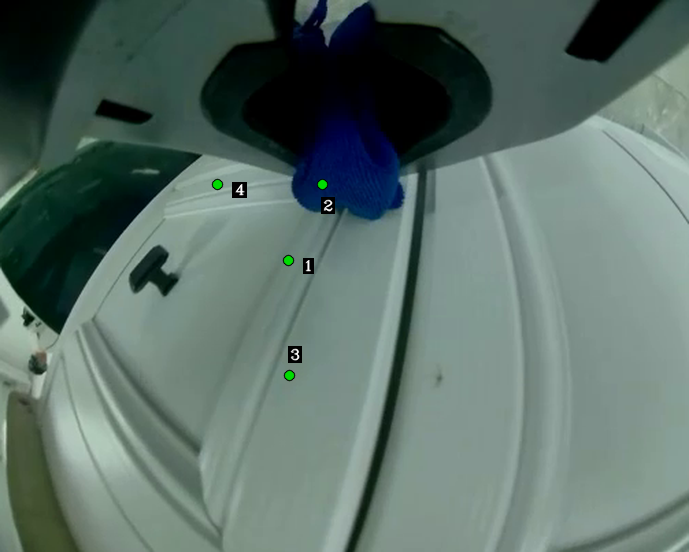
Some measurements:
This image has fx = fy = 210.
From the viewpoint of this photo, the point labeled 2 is 8.1 centimeters away.
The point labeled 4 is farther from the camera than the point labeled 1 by 8.1 centimeters.
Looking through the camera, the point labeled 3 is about 6.3 centimeters away.
